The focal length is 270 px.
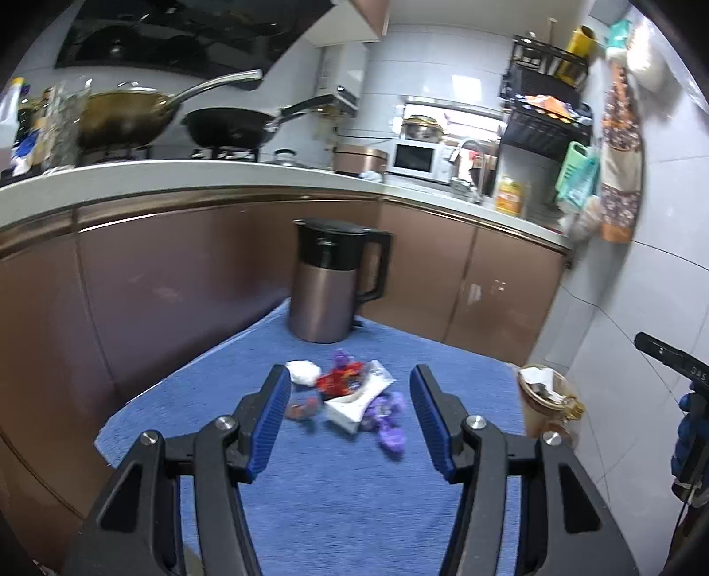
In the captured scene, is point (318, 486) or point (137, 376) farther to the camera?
point (137, 376)

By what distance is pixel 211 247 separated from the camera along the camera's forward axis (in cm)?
44.4

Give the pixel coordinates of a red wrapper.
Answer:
(339,381)

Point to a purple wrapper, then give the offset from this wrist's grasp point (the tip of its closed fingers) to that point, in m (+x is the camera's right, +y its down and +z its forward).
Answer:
(389, 423), offset (0.056, 0.146, 0.231)

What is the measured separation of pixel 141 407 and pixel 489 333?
1.32 meters

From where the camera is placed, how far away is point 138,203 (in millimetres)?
278

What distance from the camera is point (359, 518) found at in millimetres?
237

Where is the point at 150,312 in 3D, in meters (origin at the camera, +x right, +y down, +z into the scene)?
(-0.324, 0.023, 0.355)

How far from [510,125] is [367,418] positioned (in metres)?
1.44

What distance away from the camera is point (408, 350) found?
59.4cm

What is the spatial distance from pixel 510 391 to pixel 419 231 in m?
0.85

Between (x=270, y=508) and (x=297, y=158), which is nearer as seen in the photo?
(x=270, y=508)

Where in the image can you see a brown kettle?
(330, 284)

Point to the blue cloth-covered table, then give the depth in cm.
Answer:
(337,501), 25.6 cm

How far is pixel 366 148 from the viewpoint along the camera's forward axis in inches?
54.30

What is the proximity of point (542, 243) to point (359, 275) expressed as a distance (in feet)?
3.00

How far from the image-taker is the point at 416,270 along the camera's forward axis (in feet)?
4.06

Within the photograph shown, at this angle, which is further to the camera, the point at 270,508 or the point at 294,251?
the point at 294,251

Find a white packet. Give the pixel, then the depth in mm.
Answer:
(357, 401), 366 mm

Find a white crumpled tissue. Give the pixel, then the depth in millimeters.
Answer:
(302, 371), 436 millimeters

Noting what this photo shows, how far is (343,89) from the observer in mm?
1263

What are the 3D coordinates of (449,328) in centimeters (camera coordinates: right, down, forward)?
(47.7, 14.3, 125.4)

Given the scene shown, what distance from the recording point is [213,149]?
2.134 feet
